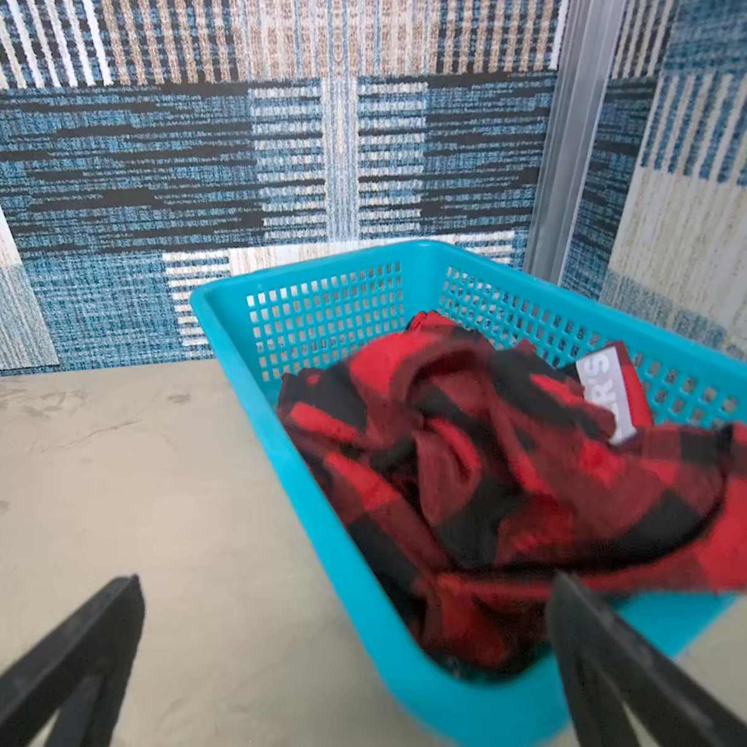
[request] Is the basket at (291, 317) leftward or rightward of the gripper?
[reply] left
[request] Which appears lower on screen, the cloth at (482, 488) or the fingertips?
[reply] the fingertips
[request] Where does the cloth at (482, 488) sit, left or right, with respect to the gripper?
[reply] right
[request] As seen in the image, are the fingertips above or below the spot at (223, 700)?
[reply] above
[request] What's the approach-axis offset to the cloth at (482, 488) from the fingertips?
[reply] 6.3 centimeters
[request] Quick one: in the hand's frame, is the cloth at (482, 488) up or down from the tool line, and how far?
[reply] 2.4 centimeters down
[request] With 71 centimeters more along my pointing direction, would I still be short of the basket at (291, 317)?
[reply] no
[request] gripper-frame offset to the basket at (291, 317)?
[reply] 4.6 centimeters left, then 5.2 centimeters down, then 31.6 centimeters forward
